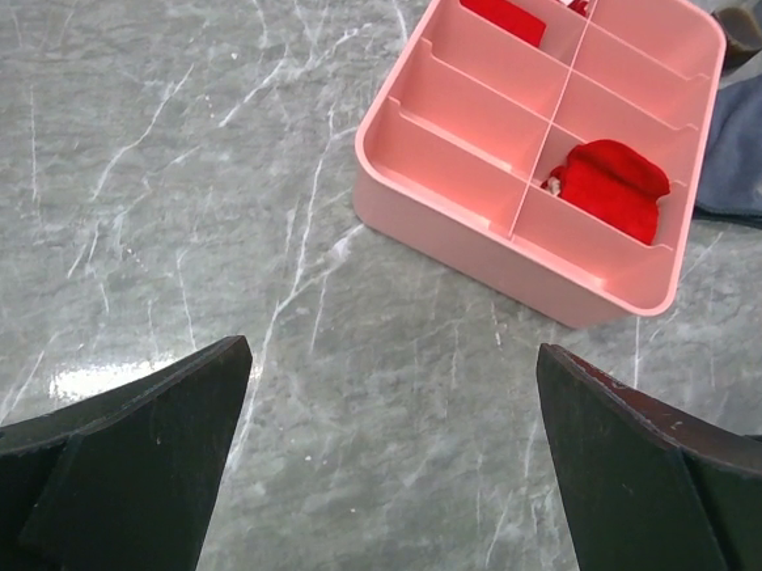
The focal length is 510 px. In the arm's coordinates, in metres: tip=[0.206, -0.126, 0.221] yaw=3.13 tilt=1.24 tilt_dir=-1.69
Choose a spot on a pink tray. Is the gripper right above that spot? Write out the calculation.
Pink tray: at (477, 110)
Going straight down, the gripper lands at: (313, 418)
Offset right in the image ≈ 0.102 m
Offset up in the image ≈ 0.233 m
Image right, in the arm's axes = (cos(yaw), sin(yaw)) = (cos(3.13), sin(3.13)) = (-1.000, 0.012)
Image up, in the arm's axes = (-sin(yaw), cos(yaw)) = (-0.012, -1.000)
Move = offset right · image right + offset up · image up = 0.102 · (-1.000, 0.012) + 0.233 · (-0.012, -1.000) = (-0.105, -0.232) m
Goal = tip + move = (0.206, -0.126) + (-0.105, -0.232) = (0.101, -0.358) m
Distance to move = √((-0.105)² + (-0.232)²) = 0.255 m
Lined up (within 0.02 m)? 0.255 ≥ 0.02, so no
